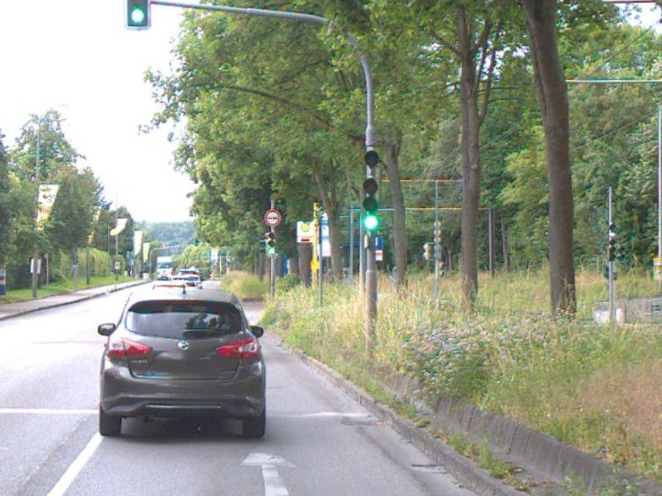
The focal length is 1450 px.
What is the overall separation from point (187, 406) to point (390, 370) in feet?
23.6

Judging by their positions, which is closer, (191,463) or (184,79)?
(191,463)

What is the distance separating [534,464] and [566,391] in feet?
2.80

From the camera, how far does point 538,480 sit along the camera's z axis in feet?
34.8

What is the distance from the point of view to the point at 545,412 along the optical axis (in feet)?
40.1

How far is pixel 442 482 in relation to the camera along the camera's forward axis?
12.0m

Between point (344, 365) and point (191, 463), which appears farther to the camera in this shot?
point (344, 365)

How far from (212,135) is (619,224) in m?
24.4

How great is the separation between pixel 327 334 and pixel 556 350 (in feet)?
61.3

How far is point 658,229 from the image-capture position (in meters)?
62.3

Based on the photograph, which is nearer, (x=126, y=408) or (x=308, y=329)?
(x=126, y=408)

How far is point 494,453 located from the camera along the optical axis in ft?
38.8

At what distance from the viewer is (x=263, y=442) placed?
1500 centimetres

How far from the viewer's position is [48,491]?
36.1 ft

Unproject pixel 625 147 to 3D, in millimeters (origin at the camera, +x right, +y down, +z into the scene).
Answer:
(14138, -4619, 70917)

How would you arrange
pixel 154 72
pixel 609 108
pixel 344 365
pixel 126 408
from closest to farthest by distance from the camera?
pixel 126 408
pixel 344 365
pixel 154 72
pixel 609 108

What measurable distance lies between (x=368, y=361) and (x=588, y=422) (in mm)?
10923

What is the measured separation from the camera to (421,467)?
13.0m

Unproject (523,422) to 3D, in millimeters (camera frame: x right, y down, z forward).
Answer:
(1661, 1443, 12631)

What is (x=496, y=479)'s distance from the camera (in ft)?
36.6

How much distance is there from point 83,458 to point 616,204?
187ft

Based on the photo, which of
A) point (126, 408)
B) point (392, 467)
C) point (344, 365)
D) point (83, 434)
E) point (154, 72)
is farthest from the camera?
point (154, 72)

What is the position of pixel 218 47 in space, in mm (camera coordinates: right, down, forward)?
(-2560, -4344, 33022)
